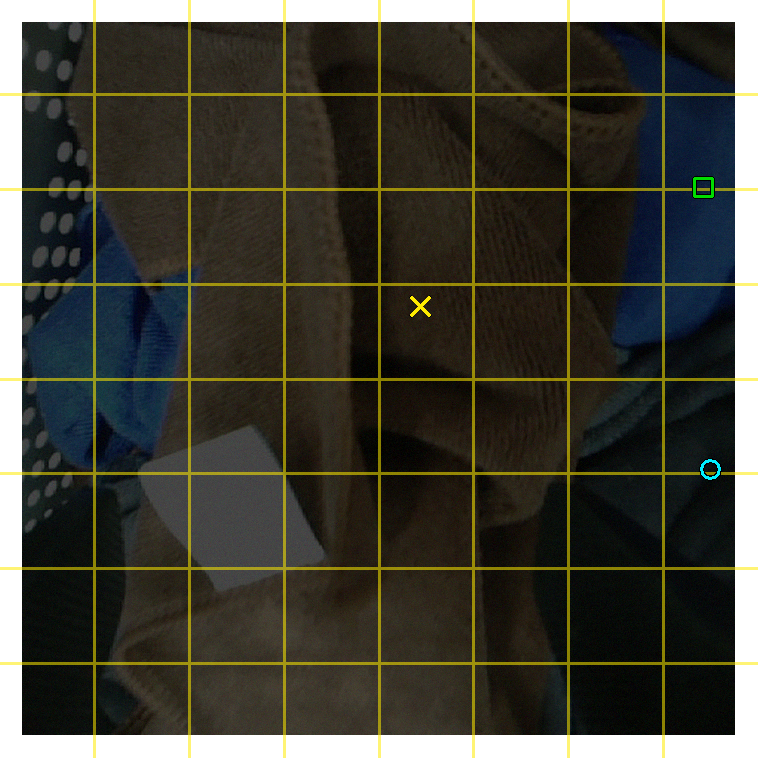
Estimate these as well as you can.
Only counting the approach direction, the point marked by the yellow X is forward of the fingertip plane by 4 centimetres.
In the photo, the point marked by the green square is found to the right of the gripper.
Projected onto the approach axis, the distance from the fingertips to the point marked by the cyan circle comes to 7 centimetres.
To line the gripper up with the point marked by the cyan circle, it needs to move 10 centimetres right.
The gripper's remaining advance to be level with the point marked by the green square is 8 centimetres.
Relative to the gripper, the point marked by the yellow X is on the right.
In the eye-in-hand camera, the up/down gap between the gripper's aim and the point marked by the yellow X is 3 centimetres up.
